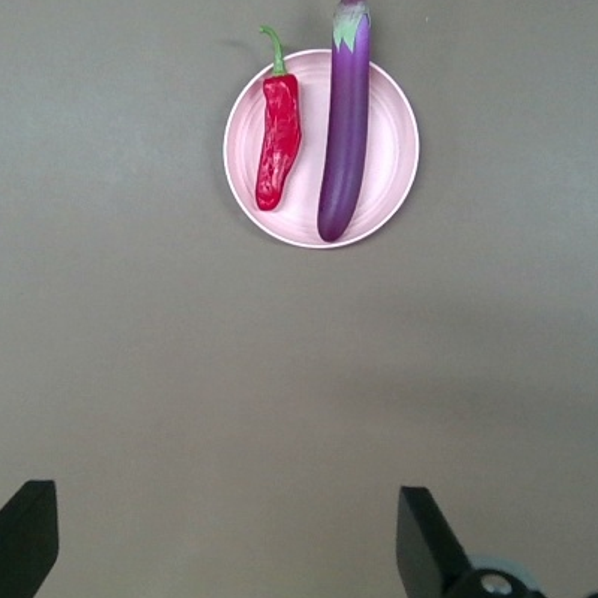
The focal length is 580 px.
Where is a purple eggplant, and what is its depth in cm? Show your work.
Pixel: (344, 163)
Edges: (331, 103), (368, 106)
Size in the image = sqrt((368 - 331)**2 + (106 - 103)**2) = 37 px
Actual size ~ 3.6 cm
Distance = focal length * actual size / size in the image = 580 * 3.6 / 37 = 56.4 cm
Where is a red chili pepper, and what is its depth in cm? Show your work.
Pixel: (281, 88)
Edges: (277, 204), (282, 47)
Size in the image = sqrt((282 - 277)**2 + (204 - 47)**2) = 157 px
Actual size ~ 15.4 cm
Distance = focal length * actual size / size in the image = 580 * 15.4 / 157 = 56.9 cm
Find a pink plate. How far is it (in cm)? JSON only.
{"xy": [395, 136], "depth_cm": 59.9}
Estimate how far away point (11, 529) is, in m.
0.124
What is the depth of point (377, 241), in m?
0.626
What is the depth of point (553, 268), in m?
0.617
